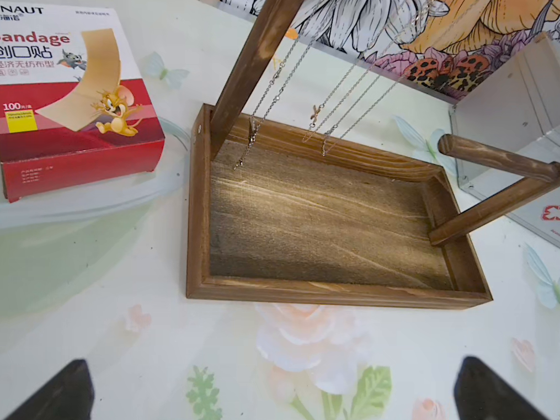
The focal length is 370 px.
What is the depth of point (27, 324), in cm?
22.4
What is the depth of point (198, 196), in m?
0.290
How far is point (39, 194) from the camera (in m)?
0.262
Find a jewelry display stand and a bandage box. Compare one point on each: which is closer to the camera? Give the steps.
Jewelry display stand: pixel (343, 227), depth ≈ 37.6 cm
Bandage box: pixel (67, 98), depth ≈ 25.9 cm
Compare the depths: 25.9 < 37.6
Answer: bandage box
